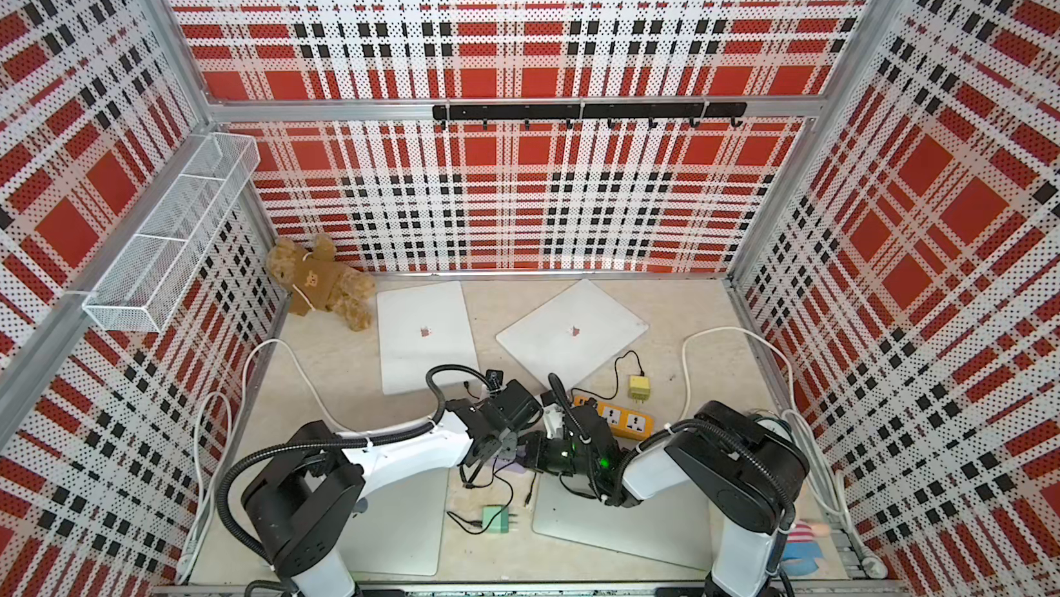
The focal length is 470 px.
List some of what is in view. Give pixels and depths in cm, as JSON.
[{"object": "white wire mesh shelf", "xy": [138, 290], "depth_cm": 69.5}, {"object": "black hook rail", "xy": [568, 113], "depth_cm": 90.0}, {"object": "brown teddy bear", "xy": [314, 279], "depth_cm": 111.5}]
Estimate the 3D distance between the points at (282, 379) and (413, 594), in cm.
53.2
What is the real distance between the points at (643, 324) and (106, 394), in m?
1.019
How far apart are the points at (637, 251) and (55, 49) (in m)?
1.155
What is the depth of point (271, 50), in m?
0.843
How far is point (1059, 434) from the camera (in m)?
0.561
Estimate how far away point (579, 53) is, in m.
0.855
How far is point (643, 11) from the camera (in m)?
0.799
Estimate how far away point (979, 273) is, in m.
0.650
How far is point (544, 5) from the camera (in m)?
0.790
